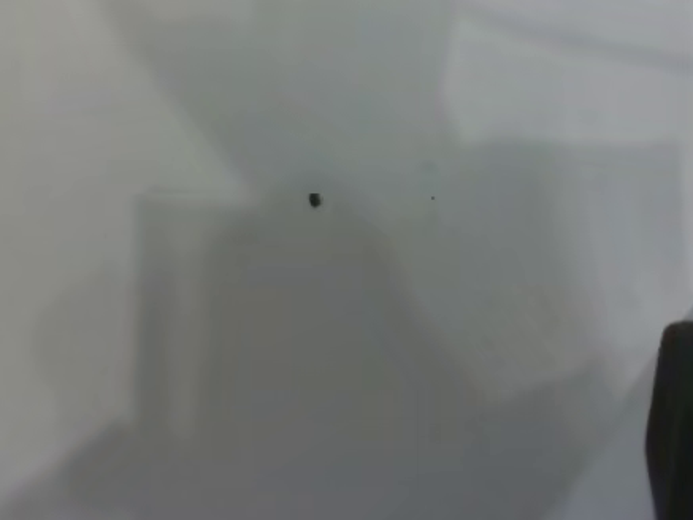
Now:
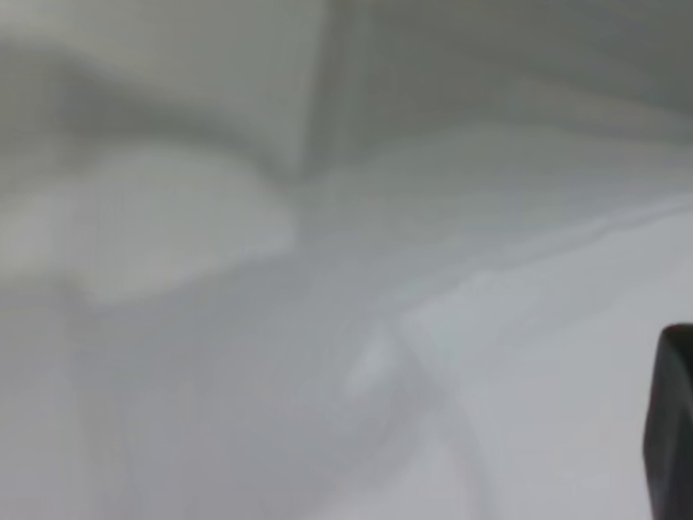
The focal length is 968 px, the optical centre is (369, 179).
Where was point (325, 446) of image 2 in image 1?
out of view
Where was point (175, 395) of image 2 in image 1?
out of view
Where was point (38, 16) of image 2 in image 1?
out of view
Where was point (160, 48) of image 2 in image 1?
out of view
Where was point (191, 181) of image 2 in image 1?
out of view
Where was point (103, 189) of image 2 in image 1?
out of view
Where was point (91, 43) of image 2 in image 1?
out of view
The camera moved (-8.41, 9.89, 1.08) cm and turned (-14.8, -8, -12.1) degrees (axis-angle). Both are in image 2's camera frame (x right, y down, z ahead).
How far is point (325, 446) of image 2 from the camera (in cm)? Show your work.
In image 1: out of view, so can't triangulate
Estimated depth: about 21.1 cm
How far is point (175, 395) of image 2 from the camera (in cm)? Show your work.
In image 1: out of view, so can't triangulate
Estimated depth: about 19.4 cm
